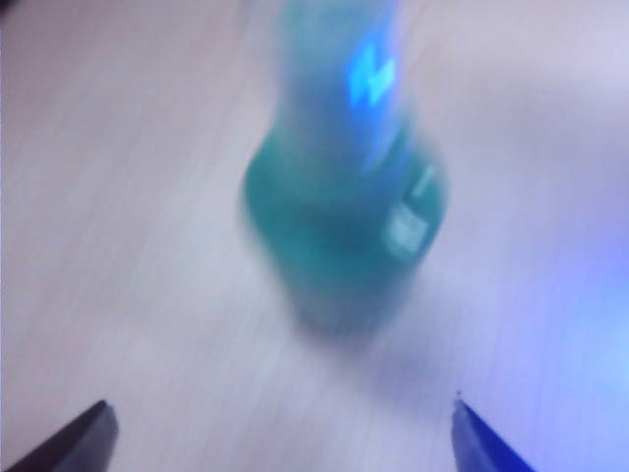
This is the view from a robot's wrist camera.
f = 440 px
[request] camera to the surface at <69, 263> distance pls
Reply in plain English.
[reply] Depth: 17.5 centimeters.
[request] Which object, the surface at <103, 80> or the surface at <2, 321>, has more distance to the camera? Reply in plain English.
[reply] I'd go with the surface at <103, 80>.
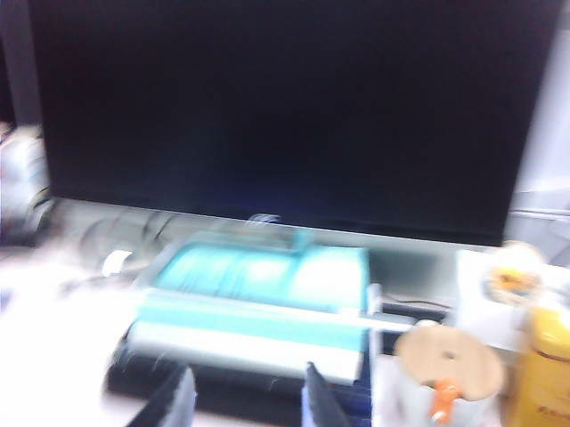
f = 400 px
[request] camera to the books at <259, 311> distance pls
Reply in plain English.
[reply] Depth: 44.0 centimeters.
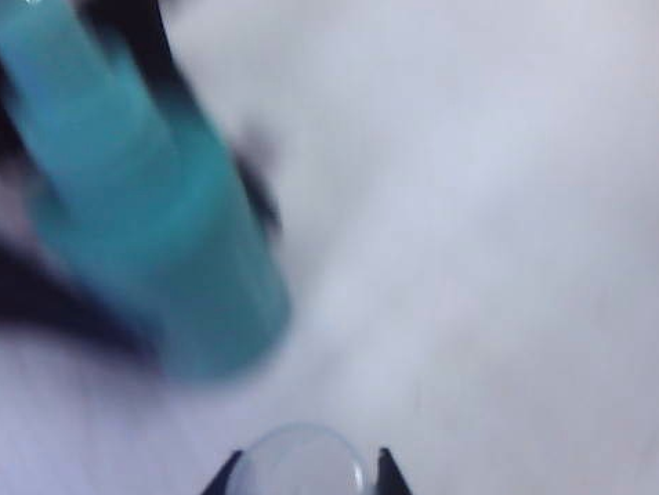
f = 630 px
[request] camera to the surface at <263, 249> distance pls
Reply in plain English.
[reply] Depth: 16.9 centimeters.
